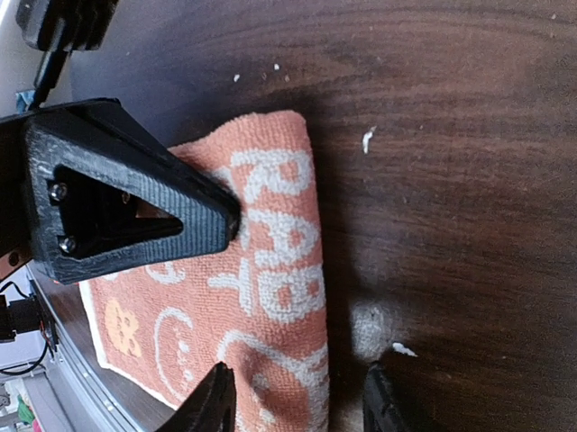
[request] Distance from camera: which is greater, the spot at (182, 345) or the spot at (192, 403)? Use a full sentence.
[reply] When the spot at (182, 345) and the spot at (192, 403) are compared by camera distance, the farther is the spot at (182, 345).
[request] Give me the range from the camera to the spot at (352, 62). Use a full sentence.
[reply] The range from the camera to the spot at (352, 62) is 3.7 inches.
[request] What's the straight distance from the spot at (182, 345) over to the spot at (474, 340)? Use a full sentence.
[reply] Measured in 3D, the distance from the spot at (182, 345) to the spot at (474, 340) is 4.8 inches.
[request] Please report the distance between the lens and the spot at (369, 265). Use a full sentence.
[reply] Relative to the camera, the spot at (369, 265) sits at a depth of 3.7 inches.
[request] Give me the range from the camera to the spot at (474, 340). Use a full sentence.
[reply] Along the camera's viewing axis, the spot at (474, 340) is 3.0 inches out.
